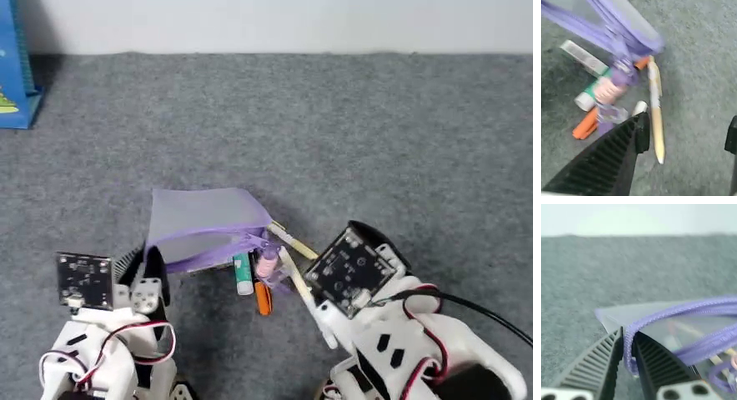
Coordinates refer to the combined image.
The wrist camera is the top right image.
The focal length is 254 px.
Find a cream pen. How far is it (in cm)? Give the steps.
Pixel: (655, 111)
Endpoints: (653, 57), (659, 163)
Apparent span = √((659 − 653)² + (163 − 57)²) = 106 px
Real span ≈ 14.2 cm
Depth = focal length × real span / apparent span = 254 × 14.2 / 106 = 34.0 cm
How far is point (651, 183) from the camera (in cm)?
28.9
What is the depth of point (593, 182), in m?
0.082
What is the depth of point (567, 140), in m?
0.281
